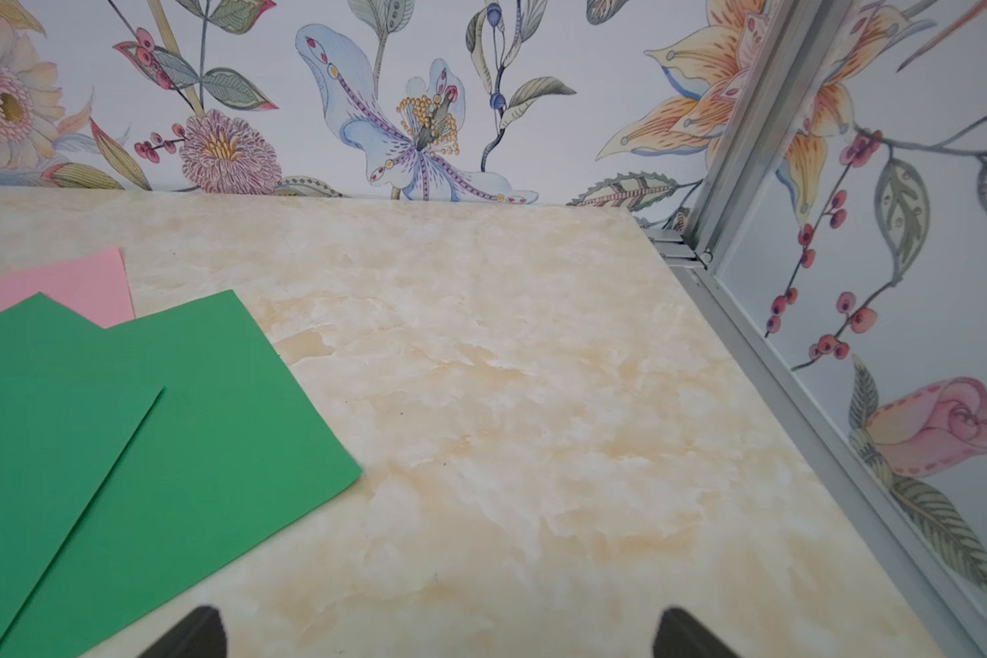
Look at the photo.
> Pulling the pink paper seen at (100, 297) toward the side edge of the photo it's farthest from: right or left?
right
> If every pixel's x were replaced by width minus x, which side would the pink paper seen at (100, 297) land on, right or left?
right
